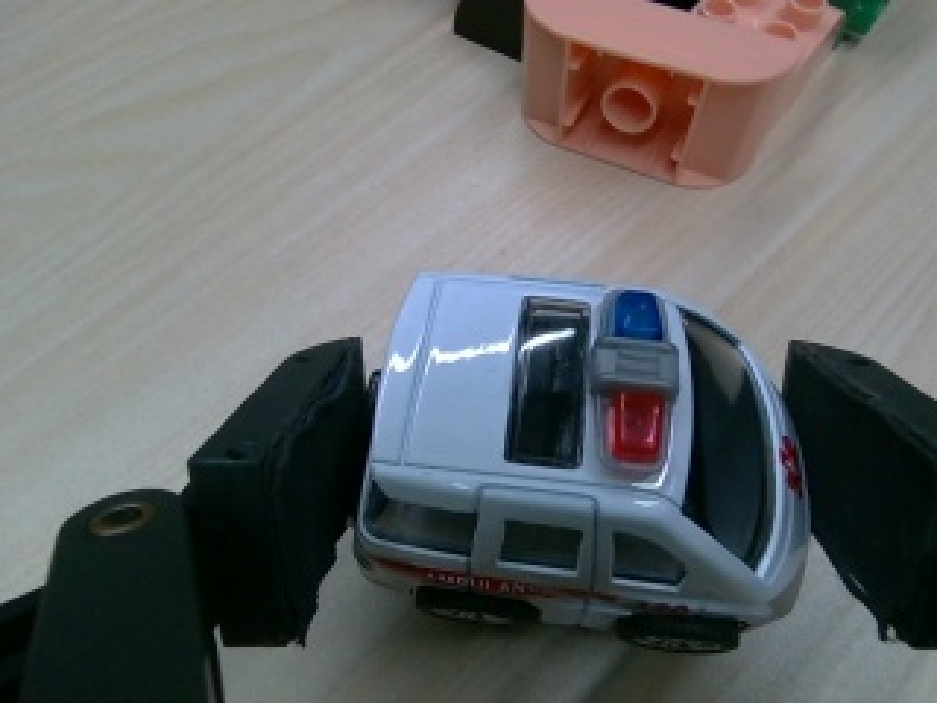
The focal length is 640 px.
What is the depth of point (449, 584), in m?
0.08
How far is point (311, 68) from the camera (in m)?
0.18
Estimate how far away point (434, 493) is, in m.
0.07
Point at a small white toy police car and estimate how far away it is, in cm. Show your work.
Pixel: (584, 487)
Edge pixels: (373, 428), (805, 492)
Size in pixels = sqrt((805 - 373)**2 + (492 - 428)**2) = 437 px
Actual size ~ 5.4 cm
Distance from the camera = focal length * actual size / size in pixels = 640 * 5.4 / 437 = 7.9 cm
